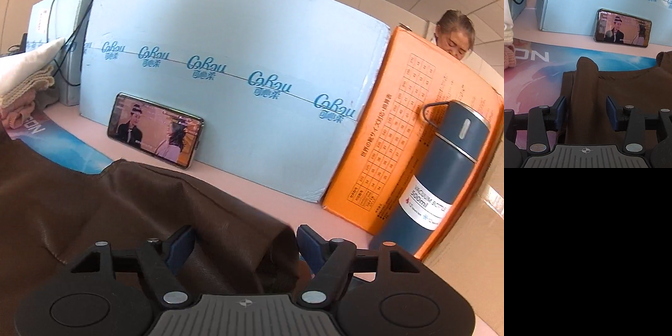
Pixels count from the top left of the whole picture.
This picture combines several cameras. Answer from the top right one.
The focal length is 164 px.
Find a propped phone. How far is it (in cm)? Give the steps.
Pixel: (622, 28)
Endpoints: (620, 44), (625, 14)
Size in pixels = √((625 - 620)² + (44 - 14)²) = 30 px
True size ≈ 7.2 cm
Distance from the camera = focal length · true size / size in pixels = 164 · 7.2 / 30 = 39.4 cm
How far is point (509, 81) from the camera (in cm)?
18.3
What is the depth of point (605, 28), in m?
0.35
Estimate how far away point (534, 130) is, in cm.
7.5
